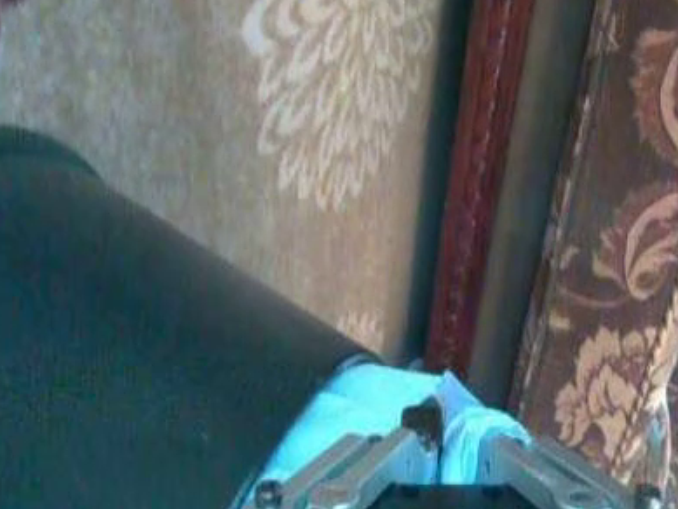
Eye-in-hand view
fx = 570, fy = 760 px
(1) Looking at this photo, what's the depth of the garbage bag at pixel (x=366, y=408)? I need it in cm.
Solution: 22.9 centimeters
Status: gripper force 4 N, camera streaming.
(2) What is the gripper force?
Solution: 4 N
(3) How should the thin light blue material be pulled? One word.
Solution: Gently
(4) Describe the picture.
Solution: A gripper is at some thin light blue material beside a large dark object, with beige and brown patterned surfaces and a dark red strip behind.
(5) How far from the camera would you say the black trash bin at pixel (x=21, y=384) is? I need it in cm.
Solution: 26.1 centimeters
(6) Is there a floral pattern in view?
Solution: Yes, there is.
